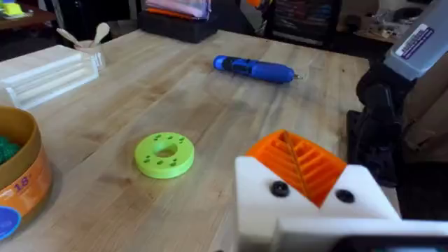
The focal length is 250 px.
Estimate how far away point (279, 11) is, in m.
1.874
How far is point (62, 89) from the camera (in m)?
0.541
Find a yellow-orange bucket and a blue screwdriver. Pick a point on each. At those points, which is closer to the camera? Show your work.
Yellow-orange bucket: pixel (29, 174), depth ≈ 27.0 cm
Blue screwdriver: pixel (253, 68), depth ≈ 64.6 cm
Compare the depths: 27.0 < 64.6
Closer: yellow-orange bucket
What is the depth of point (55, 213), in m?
0.314
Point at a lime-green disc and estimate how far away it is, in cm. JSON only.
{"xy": [164, 154], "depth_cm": 40.5}
